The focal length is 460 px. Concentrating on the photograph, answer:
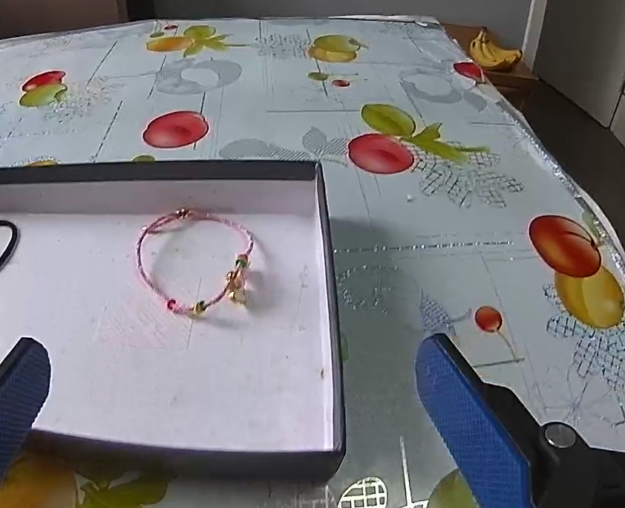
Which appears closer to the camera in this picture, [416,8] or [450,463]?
[450,463]

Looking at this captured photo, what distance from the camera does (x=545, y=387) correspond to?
214 mm

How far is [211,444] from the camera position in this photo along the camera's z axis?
185 mm

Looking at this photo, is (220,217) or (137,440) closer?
(137,440)

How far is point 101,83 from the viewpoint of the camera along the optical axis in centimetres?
41.6

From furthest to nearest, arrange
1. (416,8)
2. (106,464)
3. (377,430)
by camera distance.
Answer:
(416,8) > (377,430) > (106,464)

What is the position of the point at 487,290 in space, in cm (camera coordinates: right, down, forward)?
(10.5, 2.2, 25.8)

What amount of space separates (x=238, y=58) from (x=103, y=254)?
304 mm

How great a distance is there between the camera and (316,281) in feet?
0.832

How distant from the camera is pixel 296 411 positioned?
7.87 inches

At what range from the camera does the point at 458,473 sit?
183 millimetres

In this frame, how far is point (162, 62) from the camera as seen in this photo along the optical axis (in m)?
0.452

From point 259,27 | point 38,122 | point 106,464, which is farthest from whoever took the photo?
point 259,27

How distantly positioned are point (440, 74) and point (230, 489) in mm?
446

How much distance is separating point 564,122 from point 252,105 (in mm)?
2105

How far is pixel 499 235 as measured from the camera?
0.948ft

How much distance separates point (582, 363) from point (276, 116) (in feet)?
0.985

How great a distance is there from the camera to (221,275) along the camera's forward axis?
9.84 inches

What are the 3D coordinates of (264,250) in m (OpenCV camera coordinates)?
(-0.028, -0.002, 0.266)

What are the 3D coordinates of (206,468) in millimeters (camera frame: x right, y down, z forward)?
(-38, 84, 160)

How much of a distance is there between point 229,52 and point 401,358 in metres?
0.397

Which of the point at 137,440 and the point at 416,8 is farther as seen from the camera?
the point at 416,8

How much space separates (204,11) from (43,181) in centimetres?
124.5
